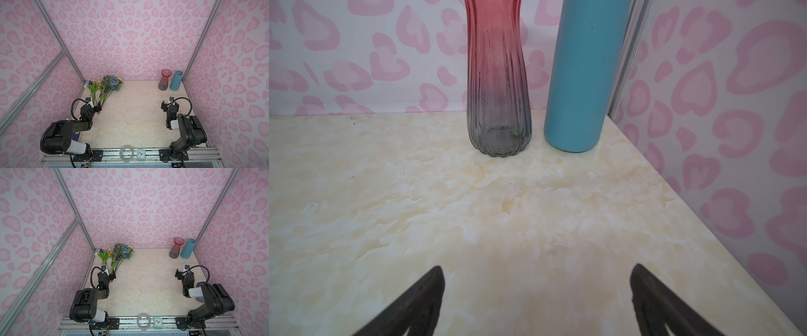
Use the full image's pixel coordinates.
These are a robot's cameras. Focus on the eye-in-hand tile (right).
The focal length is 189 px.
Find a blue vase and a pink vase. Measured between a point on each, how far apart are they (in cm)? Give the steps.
Blue vase: pixel (583, 73), depth: about 24.1 cm
Pink vase: pixel (498, 87), depth: about 23.8 cm
Difference across the image: about 10.9 cm
Depth difference = 24.1 - 23.8 = 0.3 cm
Distance = sqrt(difference across the image^2 + depth difference^2) = sqrt(10.9^2 + 0.3^2) = 10.9 cm
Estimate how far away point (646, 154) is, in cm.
39.8
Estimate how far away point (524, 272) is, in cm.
18.2
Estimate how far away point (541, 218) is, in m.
0.226
